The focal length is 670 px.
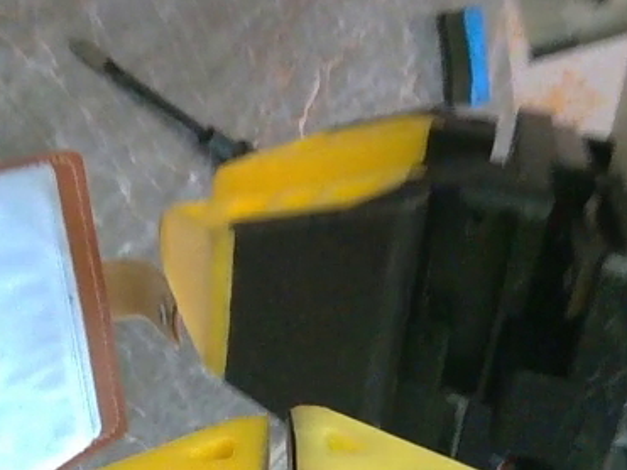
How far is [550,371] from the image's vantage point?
118mm

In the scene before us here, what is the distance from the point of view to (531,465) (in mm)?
123

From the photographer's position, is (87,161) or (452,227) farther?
(87,161)

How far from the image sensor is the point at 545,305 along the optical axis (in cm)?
12.5

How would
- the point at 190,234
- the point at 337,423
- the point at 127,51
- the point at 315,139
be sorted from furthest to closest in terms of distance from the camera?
the point at 127,51, the point at 315,139, the point at 190,234, the point at 337,423

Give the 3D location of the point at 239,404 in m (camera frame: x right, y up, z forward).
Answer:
(-0.034, -0.076, 0.302)

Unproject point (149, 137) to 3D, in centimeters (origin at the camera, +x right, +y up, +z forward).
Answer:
(-6.2, 3.7, 24.8)

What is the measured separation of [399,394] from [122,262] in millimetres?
138

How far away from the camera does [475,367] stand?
13.1 cm

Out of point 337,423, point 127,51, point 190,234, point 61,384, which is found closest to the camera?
point 337,423

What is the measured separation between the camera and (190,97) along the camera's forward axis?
265mm

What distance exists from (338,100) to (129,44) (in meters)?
0.148

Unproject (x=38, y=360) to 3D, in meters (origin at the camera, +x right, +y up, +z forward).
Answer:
(-0.085, -0.039, 0.201)

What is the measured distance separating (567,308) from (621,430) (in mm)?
21

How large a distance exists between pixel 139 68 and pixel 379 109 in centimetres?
18.8

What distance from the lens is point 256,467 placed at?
74mm

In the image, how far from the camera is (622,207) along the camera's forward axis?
0.408ft

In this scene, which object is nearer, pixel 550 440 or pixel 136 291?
pixel 550 440

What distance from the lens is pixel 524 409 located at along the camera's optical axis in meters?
0.116

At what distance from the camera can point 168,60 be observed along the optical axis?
25.4cm

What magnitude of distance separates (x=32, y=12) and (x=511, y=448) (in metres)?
0.185

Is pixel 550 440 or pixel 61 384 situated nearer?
pixel 550 440

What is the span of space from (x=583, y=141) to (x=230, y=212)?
0.084m
